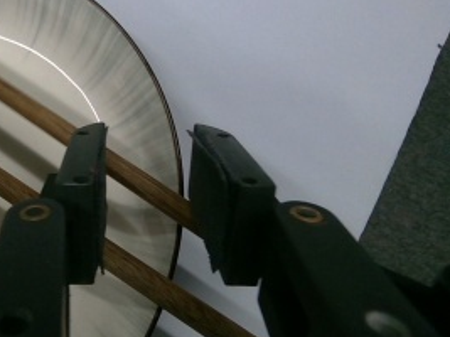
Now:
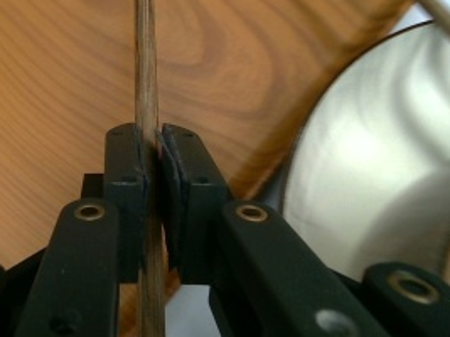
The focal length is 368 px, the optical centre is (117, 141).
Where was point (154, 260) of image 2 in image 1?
on the gripper
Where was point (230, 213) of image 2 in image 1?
on the gripper
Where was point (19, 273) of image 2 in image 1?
on the gripper
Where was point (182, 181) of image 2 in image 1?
on the gripper
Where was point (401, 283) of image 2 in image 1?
on the gripper
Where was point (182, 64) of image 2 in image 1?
out of view
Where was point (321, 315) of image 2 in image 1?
on the gripper
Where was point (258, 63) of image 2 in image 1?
out of view
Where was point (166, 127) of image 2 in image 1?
on the gripper
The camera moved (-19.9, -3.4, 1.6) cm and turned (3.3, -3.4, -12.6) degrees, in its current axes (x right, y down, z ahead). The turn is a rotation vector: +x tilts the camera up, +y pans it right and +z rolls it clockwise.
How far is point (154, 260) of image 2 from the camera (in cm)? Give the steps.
Match in image 1: it moves with the camera, so can't triangulate
Depth by eye ~ 9.1 cm
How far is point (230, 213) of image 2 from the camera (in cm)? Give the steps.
Match in image 1: it moves with the camera, so can't triangulate
Depth by eye ~ 7.1 cm
